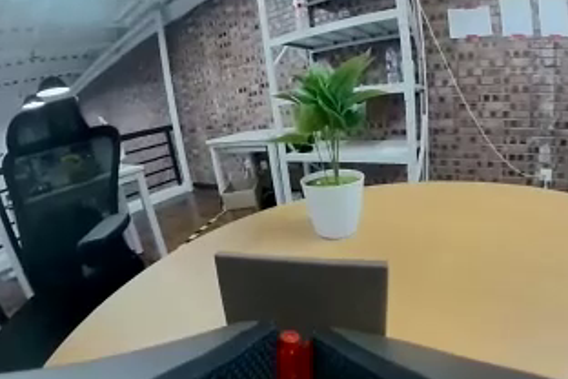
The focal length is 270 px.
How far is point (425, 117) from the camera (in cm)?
186.9
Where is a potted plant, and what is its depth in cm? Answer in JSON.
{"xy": [328, 99], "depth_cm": 39.5}
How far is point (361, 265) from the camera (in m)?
0.11
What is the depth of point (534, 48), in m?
1.38
